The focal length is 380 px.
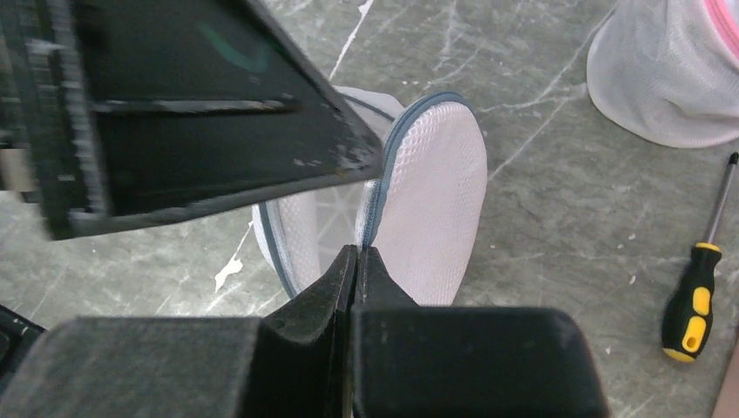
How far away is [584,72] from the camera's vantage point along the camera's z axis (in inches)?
14.61

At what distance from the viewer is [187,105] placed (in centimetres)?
8.4

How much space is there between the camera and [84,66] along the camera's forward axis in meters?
0.067

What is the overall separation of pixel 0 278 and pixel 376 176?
431mm

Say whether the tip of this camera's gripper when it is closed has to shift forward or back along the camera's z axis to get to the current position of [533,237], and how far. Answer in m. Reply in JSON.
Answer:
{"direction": "forward", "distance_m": 0.198}

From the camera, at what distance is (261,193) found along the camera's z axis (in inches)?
3.82

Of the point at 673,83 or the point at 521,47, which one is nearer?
the point at 673,83

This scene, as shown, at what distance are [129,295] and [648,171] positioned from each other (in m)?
0.501

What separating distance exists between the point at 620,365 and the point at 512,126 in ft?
0.771

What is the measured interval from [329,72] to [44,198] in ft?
1.114

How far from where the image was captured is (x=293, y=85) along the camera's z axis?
101 mm

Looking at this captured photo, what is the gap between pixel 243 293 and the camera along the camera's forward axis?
0.346m

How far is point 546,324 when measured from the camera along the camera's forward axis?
0.033 metres

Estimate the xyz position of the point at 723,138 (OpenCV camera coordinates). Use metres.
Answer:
(0.297, -0.059, 0.320)

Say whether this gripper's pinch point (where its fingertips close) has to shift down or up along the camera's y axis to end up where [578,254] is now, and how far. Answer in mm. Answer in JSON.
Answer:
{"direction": "down", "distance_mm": 25}

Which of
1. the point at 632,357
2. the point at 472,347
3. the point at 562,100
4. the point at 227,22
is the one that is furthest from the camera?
the point at 562,100

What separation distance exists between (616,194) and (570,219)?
0.051 meters

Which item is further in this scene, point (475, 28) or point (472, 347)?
point (475, 28)

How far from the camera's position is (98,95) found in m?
0.073

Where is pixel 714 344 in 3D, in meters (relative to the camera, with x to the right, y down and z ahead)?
(0.298, 0.121, 0.330)

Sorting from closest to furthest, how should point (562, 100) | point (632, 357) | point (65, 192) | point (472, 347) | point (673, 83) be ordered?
point (472, 347) → point (65, 192) → point (673, 83) → point (632, 357) → point (562, 100)

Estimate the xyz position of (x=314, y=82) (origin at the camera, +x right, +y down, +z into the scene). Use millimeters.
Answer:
(-17, -34, 103)

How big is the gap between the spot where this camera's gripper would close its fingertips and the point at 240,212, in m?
0.242

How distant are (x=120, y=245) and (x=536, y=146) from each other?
0.407 metres

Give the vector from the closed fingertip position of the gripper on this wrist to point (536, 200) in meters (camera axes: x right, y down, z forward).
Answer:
(0.155, -0.025, 0.203)

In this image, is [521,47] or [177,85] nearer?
[177,85]

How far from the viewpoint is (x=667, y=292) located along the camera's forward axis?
33.7cm
